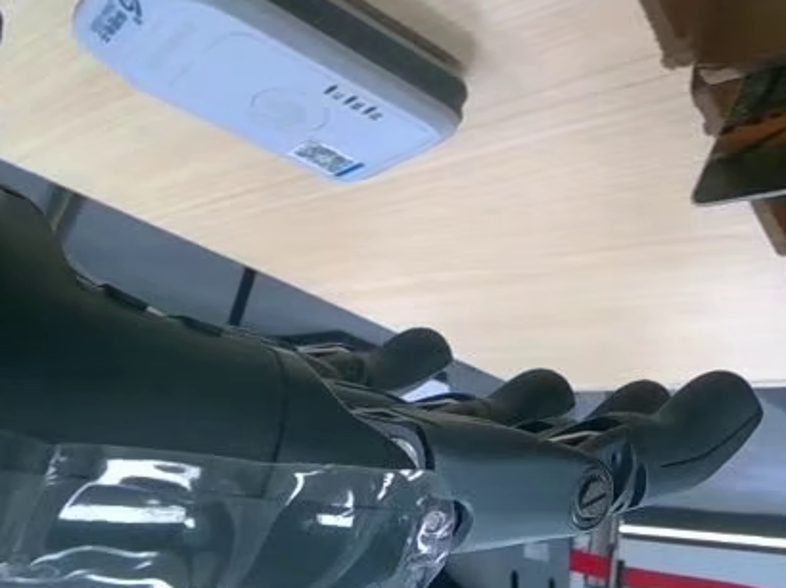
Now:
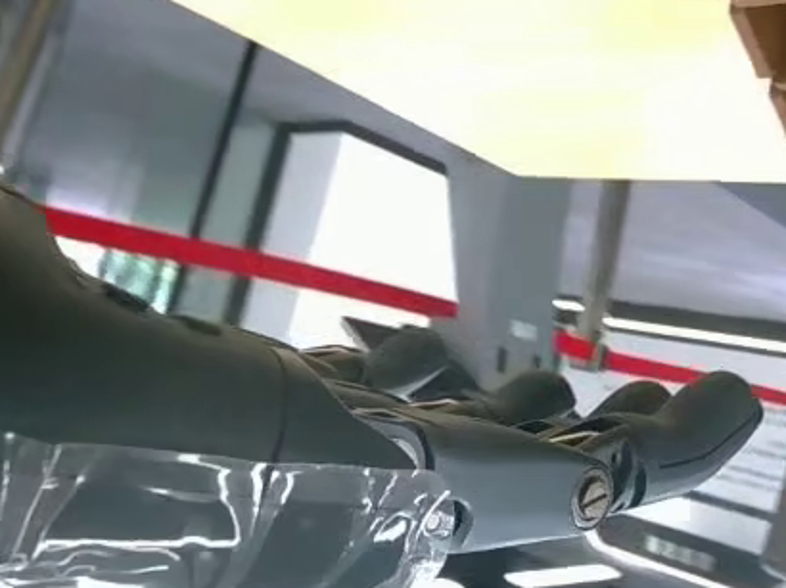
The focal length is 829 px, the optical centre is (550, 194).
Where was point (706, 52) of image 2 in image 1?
[724, 270]
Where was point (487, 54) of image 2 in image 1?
[505, 280]
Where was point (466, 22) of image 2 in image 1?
[485, 251]
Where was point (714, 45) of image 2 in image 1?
[731, 263]
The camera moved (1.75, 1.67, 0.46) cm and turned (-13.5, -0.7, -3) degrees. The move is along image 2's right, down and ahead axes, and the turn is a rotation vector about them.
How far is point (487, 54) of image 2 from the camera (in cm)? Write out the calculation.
Same point in image 1: (505, 280)
Lens distortion: small
Without the rotation = (505, 280) rotated by (13.5, 0.7, 3) degrees = (516, 82)
Disparity in x = 516 − 487 = 29 px
Pixels from centre = 516 − 550 = -34 px
Depth = (focal length × move right − pixels from centre × move ahead) ÷ disparity = (829 × 1.75 − (-34) × 0.46) ÷ 29 = (1450.75 − (-15.64)) ÷ 29 = 1466.39 ÷ 29 = 50.6 cm
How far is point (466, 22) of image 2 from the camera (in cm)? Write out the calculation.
Same point in image 1: (485, 251)
Lens distortion: small
Without the rotation = (485, 251) rotated by (13.5, 0.7, 3) degrees = (497, 51)
Disparity in x = 497 − 466 = 31 px
Pixels from centre = 497 − 550 = -53 px
Depth = (focal length × move right − pixels from centre × move ahead) ÷ disparity = (829 × 1.75 − (-53) × 0.46) ÷ 31 = (1450.75 − (-24.38)) ÷ 31 = 1475.13 ÷ 31 = 47.6 cm
